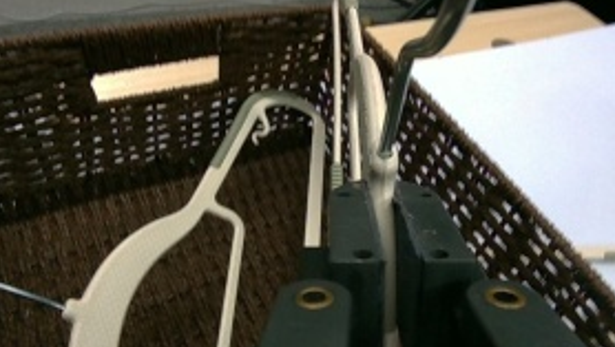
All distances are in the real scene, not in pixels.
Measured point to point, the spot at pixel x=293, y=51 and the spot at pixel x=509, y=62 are 334 mm apart.
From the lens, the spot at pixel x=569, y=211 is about 408 mm away.
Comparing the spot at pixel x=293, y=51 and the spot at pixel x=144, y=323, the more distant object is the spot at pixel x=293, y=51.
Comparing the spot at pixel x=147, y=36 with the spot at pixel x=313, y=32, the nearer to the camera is the spot at pixel x=147, y=36.
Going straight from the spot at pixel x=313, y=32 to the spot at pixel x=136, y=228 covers 177 mm.
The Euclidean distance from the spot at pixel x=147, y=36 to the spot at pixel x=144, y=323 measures 164 mm.
